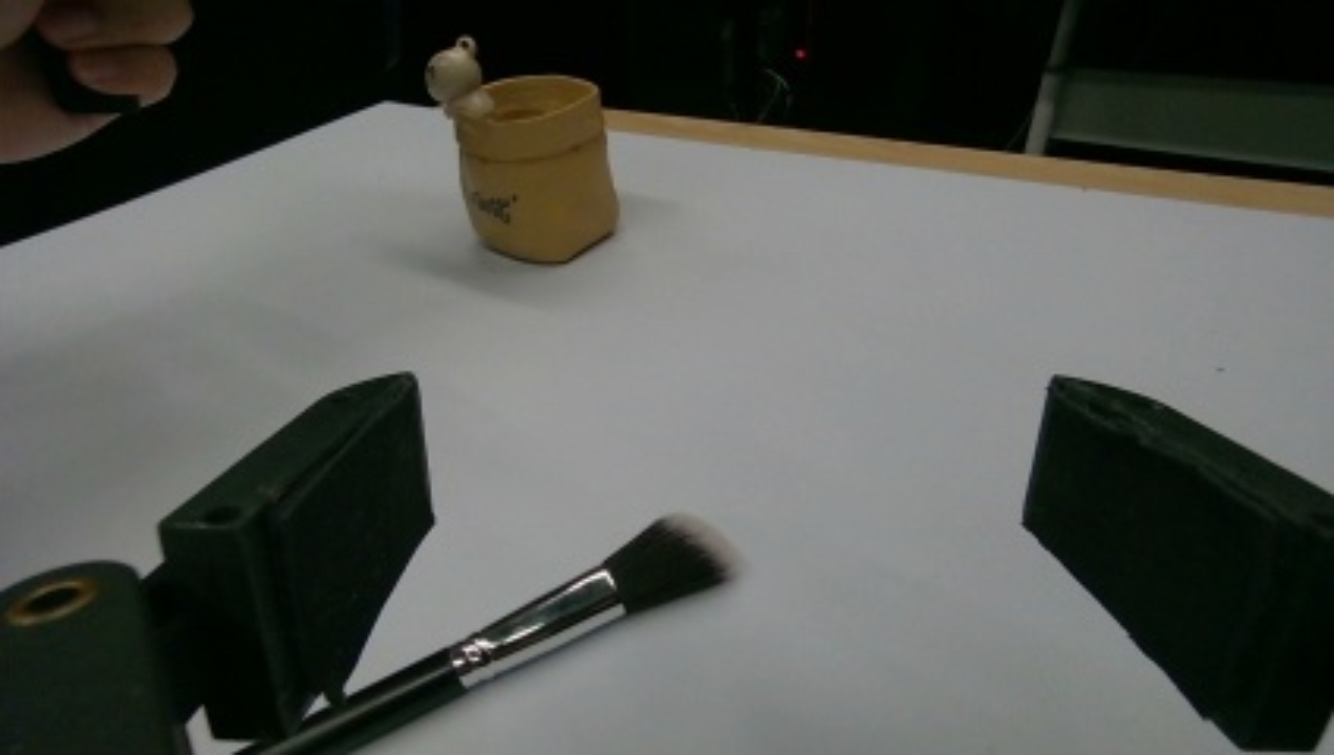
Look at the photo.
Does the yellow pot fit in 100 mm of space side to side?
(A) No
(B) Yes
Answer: B
